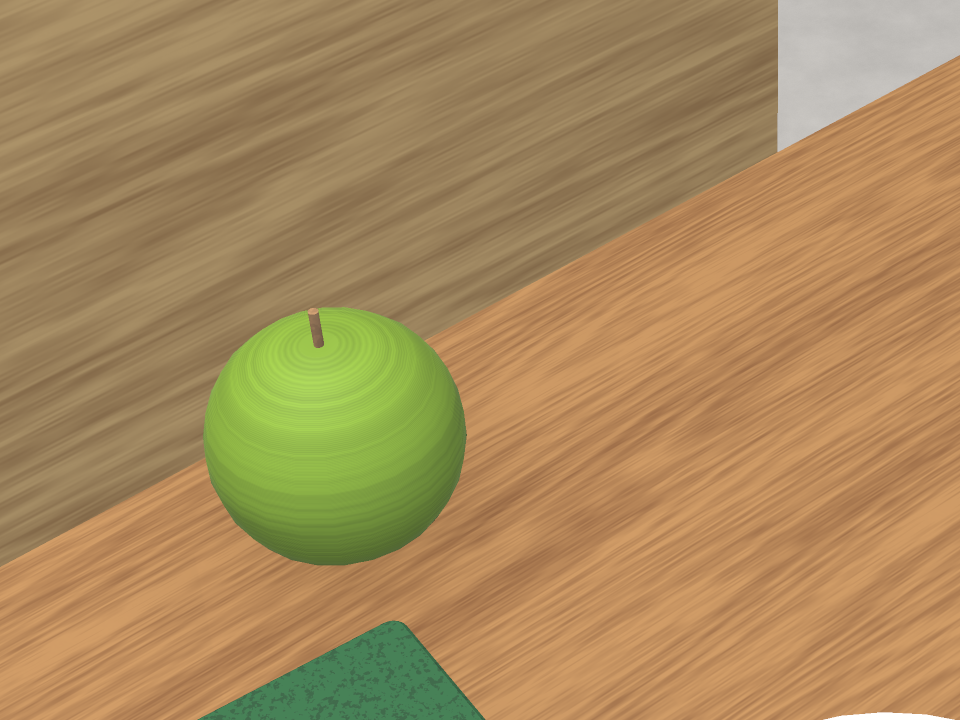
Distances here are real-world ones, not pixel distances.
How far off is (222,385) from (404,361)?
0.145ft

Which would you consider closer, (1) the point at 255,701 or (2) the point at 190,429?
(1) the point at 255,701

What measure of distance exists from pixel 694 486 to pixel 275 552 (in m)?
0.107

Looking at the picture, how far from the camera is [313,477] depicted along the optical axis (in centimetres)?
49.1

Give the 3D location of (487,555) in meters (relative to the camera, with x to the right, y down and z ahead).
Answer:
(0.002, 0.048, 0.527)

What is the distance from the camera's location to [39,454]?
926 mm

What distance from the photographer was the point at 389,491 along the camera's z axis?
0.496 m

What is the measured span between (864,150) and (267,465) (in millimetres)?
237

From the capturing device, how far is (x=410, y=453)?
0.496 metres

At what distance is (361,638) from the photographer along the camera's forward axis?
456 mm

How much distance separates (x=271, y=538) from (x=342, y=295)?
1.603 ft

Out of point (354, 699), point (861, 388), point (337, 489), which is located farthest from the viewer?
point (861, 388)

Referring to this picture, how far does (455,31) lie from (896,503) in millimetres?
471

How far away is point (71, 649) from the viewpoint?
1.692 feet

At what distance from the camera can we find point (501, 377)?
1.893ft

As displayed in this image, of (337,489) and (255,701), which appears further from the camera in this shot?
(337,489)

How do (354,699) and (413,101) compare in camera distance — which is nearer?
(354,699)

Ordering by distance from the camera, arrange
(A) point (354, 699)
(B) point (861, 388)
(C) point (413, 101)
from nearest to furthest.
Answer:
(A) point (354, 699) → (B) point (861, 388) → (C) point (413, 101)

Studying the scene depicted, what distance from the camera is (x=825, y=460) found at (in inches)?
21.34

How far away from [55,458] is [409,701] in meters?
0.521

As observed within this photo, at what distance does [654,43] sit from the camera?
1.030 meters

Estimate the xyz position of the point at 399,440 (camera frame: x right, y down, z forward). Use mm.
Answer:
(-19, 19, 494)

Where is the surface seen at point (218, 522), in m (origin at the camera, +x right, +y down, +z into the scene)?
(-0.067, 0.041, 0.544)
